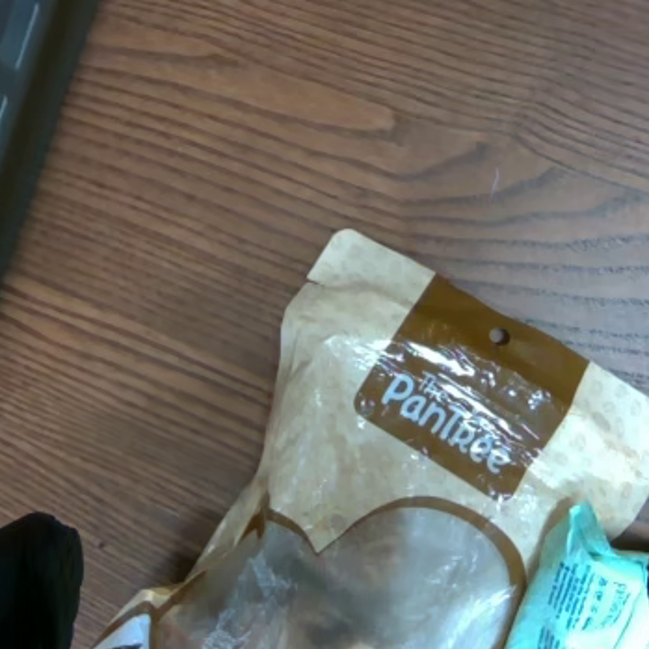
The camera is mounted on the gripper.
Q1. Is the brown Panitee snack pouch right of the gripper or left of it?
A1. right

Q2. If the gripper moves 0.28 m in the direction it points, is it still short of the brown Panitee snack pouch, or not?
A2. No.

